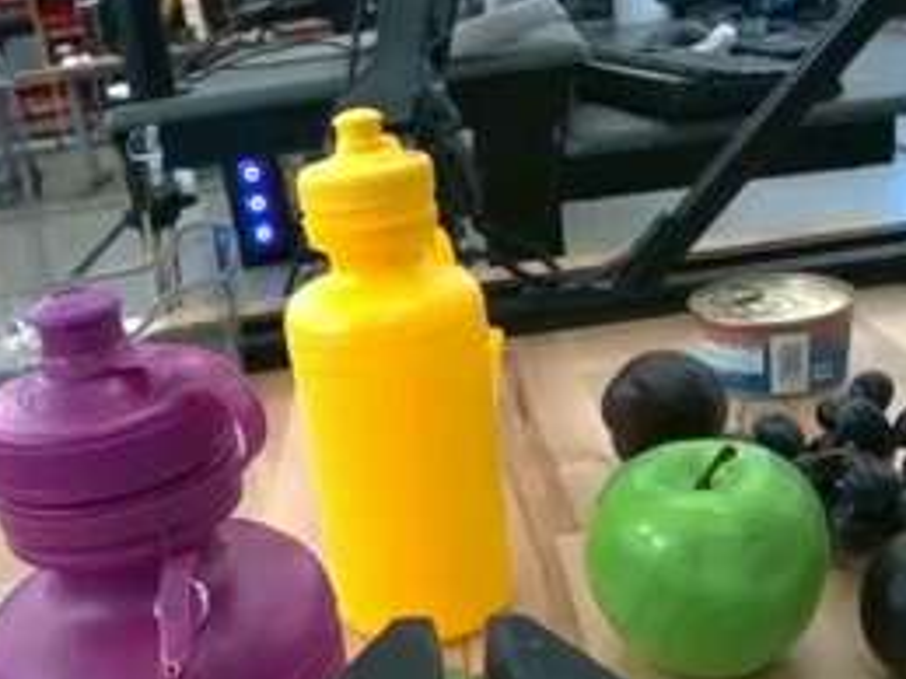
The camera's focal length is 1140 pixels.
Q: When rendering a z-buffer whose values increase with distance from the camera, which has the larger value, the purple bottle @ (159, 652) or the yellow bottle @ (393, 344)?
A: the yellow bottle
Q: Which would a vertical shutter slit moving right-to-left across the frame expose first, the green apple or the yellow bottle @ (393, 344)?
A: the green apple
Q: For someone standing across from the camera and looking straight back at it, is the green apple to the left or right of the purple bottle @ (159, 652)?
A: left
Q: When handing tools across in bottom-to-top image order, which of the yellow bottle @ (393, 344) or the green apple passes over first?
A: the green apple
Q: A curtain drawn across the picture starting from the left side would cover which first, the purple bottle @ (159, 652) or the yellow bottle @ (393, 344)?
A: the purple bottle
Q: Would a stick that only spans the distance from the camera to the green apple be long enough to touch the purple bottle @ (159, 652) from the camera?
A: yes
